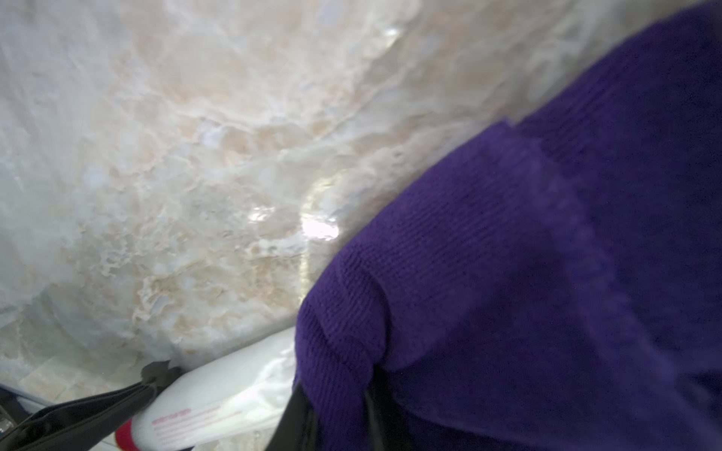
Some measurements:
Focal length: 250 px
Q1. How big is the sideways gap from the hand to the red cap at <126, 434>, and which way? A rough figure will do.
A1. For the red cap at <126, 434>: 0.12 metres left.

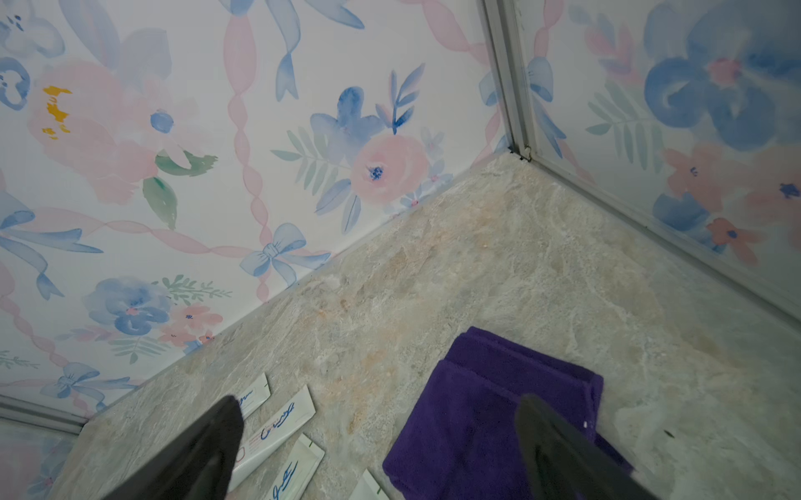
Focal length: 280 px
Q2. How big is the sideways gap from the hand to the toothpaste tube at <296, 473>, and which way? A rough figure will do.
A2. For the toothpaste tube at <296, 473>: 0.11 metres left.

